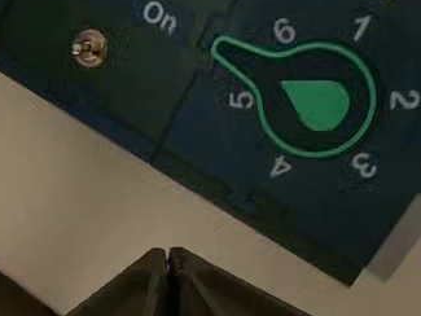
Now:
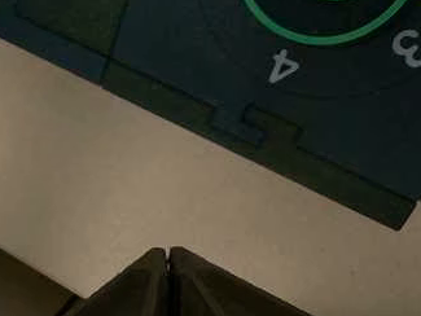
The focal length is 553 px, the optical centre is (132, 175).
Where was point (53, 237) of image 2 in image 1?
[71, 281]
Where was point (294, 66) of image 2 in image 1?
[288, 167]
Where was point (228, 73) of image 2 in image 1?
[242, 166]
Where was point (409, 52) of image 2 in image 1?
[363, 167]
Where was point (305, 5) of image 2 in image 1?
[298, 131]
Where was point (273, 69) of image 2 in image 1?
[274, 167]
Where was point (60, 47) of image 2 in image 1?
[123, 133]
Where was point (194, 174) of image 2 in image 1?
[198, 239]
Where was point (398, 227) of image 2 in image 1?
[349, 284]
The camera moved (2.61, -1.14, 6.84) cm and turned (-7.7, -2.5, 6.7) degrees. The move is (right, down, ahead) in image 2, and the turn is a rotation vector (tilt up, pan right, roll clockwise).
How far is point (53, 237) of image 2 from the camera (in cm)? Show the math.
Match in image 1: (71, 281)
Lens distortion: small
With the camera's turn undone = (71, 281) rotated by (7.7, 2.5, -6.7) degrees = (104, 210)
Shift in x = 104 - 53 = 51 px
Pixels from centre = 104 - 132 = -28 px
Depth = (focal length * move right - pixels from centre * move ahead) / shift = (553 * 2.61 - (-28) * 6.84) / 51 = (1443.33 - (-191.52)) / 51 = 1634.85 / 51 = 32.1 cm
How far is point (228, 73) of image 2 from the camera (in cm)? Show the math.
Match in image 1: (242, 166)
Lens distortion: small
With the camera's turn undone = (242, 166) rotated by (7.7, 2.5, -6.7) degrees = (263, 76)
Shift in x = 263 - 228 = 35 px
Pixels from centre = 263 - 132 = 131 px
Depth = (focal length * move right - pixels from centre * move ahead) / shift = (553 * 2.61 - 131 * 6.84) / 35 = (1443.33 - 896.04) / 35 = 547.29 / 35 = 15.6 cm
